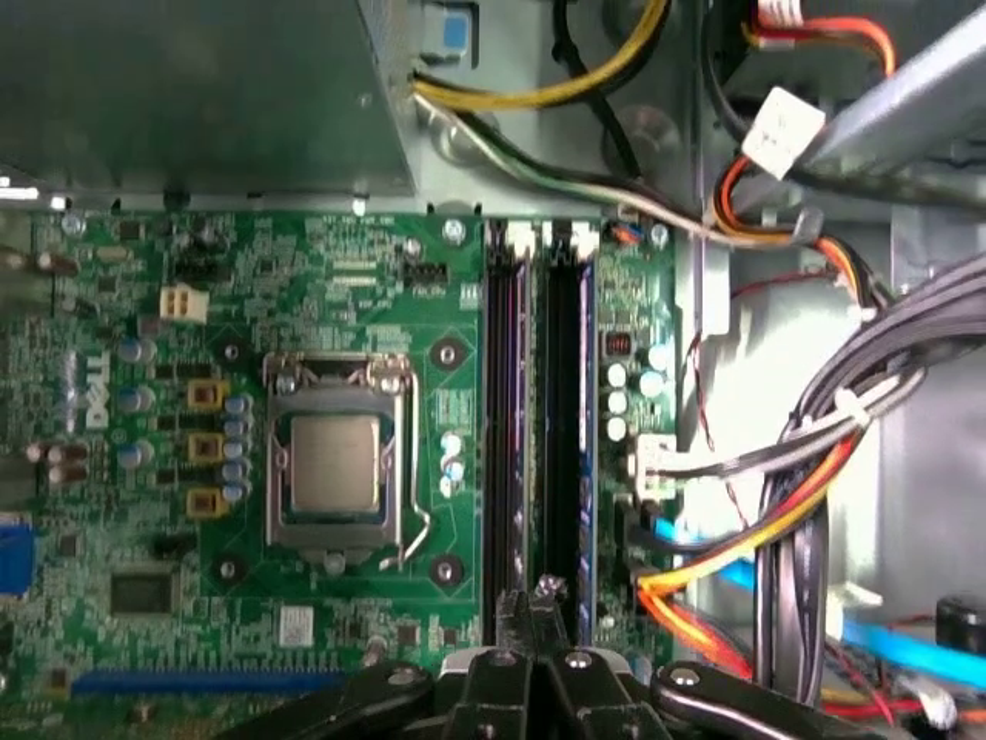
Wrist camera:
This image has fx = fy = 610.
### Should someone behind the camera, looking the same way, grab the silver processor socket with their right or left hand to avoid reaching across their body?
left

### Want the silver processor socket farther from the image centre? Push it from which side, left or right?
right

